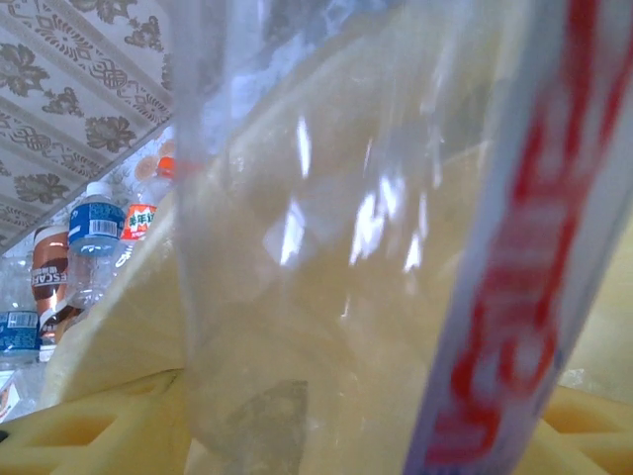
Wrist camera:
**Question:** Tell me how far into the scene the spot at (546, 411) sits, measured from the camera. Give it in centimeters. Leave out the unit.
**Answer:** 7.2

**Question:** Checking: how far is the spot at (160, 382) from my camera right now (centimeters)? Leave out the unit.
**Answer:** 8.1

**Question:** What's the distance to the spot at (90, 82) from the camera position (centimeters)? Leave out the unit.
**Answer:** 48.9

**Question:** Quick one: depth of the spot at (114, 219) (centimeters)? Leave out the unit.
**Answer:** 47.3

**Question:** Guess how far the spot at (72, 51) is from the lens. Give it in centimeters. Leave out the unit.
**Answer:** 45.3

**Question:** Would you say the spot at (148, 138) is behind the spot at (68, 43), depth-wise, from the camera's view? Answer yes or no.
**Answer:** yes

**Question:** How far is the spot at (72, 51) located from the spot at (160, 382) (centimeters)? Leave out the unit.
**Answer:** 51.8

**Question:** Straight-line distance, the spot at (114, 219) to the spot at (68, 43) (centimeters)? Leave out the unit.
**Answer:** 20.9

